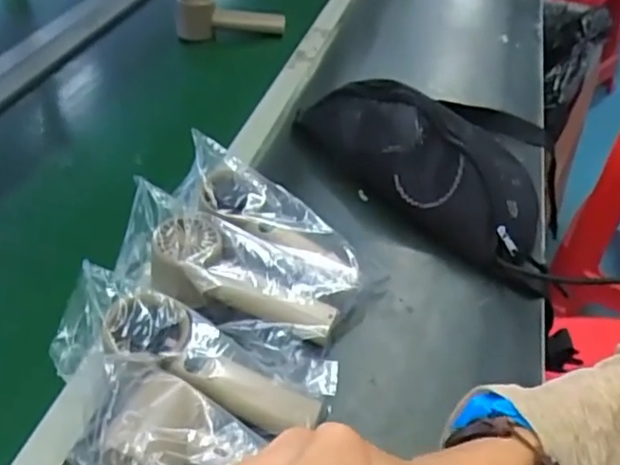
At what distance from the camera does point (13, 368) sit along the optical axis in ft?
1.562

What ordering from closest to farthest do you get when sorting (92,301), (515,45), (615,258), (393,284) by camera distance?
1. (92,301)
2. (393,284)
3. (515,45)
4. (615,258)

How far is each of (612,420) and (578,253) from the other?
1.182m

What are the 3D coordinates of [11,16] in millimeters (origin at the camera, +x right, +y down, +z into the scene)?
(-525, -381, 1094)

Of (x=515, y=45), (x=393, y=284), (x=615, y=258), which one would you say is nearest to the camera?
(x=393, y=284)

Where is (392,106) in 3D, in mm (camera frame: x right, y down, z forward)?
(84, -129, 643)

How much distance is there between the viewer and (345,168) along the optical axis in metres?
0.641

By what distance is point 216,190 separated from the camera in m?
0.529

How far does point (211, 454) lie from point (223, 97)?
727mm

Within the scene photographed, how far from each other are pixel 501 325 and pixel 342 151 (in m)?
0.236

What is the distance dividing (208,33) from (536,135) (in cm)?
44.9

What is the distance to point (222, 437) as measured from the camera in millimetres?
369

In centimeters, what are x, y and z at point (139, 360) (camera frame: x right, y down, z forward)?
(-10.8, 8.1, 39.8)

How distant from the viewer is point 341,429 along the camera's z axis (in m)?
0.228

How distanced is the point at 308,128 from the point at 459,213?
0.713ft

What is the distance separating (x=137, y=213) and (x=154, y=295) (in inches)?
3.18

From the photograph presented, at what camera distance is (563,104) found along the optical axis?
109.3 centimetres

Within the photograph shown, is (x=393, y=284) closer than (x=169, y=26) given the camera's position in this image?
Yes

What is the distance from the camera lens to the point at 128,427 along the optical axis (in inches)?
14.43

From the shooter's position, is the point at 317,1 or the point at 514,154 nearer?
the point at 514,154

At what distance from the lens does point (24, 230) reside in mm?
683

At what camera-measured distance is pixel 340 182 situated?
64.2 cm

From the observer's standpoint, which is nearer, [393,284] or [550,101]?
[393,284]
